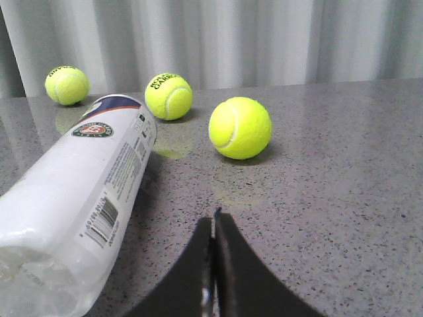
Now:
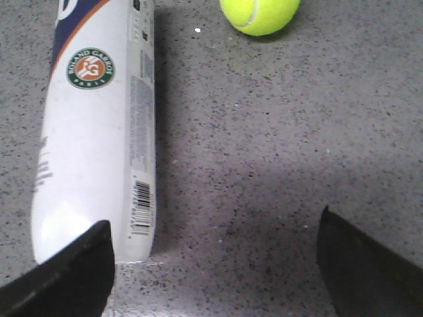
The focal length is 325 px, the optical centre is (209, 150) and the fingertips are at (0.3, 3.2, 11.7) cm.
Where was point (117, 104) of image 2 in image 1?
[107, 149]
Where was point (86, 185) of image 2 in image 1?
[55, 180]
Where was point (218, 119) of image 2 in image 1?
[201, 208]
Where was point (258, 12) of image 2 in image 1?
[238, 129]
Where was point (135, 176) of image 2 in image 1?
[106, 193]
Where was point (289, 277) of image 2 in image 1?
out of view
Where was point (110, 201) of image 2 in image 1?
[73, 197]
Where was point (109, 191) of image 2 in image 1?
[76, 189]
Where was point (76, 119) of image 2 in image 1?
[68, 149]
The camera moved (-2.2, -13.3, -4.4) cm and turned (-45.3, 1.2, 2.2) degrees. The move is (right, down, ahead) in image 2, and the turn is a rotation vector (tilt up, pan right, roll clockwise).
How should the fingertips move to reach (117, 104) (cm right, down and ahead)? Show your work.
Same point in image 1: (107, 149)
Lens distortion: small
With the camera's turn undone = (107, 149) rotated by (45.3, -1.2, -2.2) degrees = (48, -175)
Disparity in y = -175 - 104 = -279 px
Pixels from centre = -175 - 150 = -325 px
Depth = (focal length × move down - pixels from centre × move ahead) / disparity = (325 × (-13.3) - (-325) × (-4.4)) / (-279) = (-4322.5 - 1430) / (-279) = -5752.5 / (-279) = 20.6 cm
Right of the camera = (x - centre x) × depth / focal length = (117 - 209) × 20.6 / 325 = -5.8 cm
Down from the camera = (y - centre y) × depth / focal length = (104 - 150) × 20.6 / 325 = -2.9 cm
Offset = (right, down, depth) - fingertips = (-5.8, -2.9, 20.6) - (0.3, 3.2, 11.7) = (-6.1, -6.1, 8.9) cm
Between the fingers? no
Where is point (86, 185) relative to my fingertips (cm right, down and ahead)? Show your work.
Same point in image 1: (55, 180)
Lens distortion: small
With the camera's turn undone = (55, 180) rotated by (45.3, -1.2, -2.2) degrees = (-5, -115)
Disparity in y = -115 - 185 = -300 px
Pixels from centre = -115 - 150 = -265 px
Depth = (focal length × move down - pixels from centre × move ahead) / disparity = (325 × (-13.3) - (-265) × (-4.4)) / (-300) = (-4322.5 - 1166) / (-300) = -5488.5 / (-300) = 18.3 cm
Right of the camera = (x - centre x) × depth / focal length = (86 - 209) × 18.3 / 325 = -6.9 cm
Down from the camera = (y - centre y) × depth / focal length = (185 - 150) × 18.3 / 325 = 2.0 cm
Offset = (right, down, depth) - fingertips = (-6.9, 2.0, 18.3) - (0.3, 3.2, 11.7) = (-7.2, -1.2, 6.6) cm
Between the fingers? no
